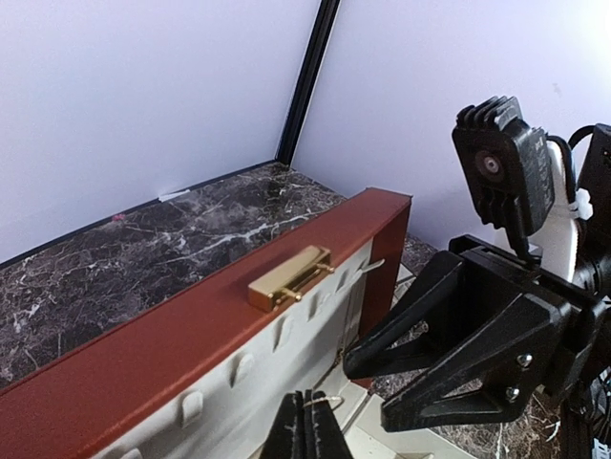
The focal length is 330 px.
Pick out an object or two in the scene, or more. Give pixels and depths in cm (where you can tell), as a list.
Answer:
- chain (331, 398)
- gold clasp (289, 277): 9.3 cm

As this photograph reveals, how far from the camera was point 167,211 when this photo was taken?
1.573ft

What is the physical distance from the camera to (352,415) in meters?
0.246

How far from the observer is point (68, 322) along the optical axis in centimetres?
27.6

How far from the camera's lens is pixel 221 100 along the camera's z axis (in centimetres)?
54.6

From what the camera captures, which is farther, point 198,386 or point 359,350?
point 359,350

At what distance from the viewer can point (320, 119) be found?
0.743 m

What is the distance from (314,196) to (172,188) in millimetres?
275

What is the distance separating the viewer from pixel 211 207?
0.523m

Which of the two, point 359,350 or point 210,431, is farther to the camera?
point 359,350

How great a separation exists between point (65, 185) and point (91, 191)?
1.83 inches

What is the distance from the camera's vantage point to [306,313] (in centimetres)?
14.5

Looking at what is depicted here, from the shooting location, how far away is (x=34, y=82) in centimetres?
26.0

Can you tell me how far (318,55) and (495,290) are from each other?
67.9cm

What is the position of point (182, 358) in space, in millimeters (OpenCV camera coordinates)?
(-27, 29, 69)

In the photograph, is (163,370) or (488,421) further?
(488,421)

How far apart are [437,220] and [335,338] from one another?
55.6 cm

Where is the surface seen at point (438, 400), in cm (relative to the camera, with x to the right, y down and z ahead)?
(6.1, 7.3, 12.0)
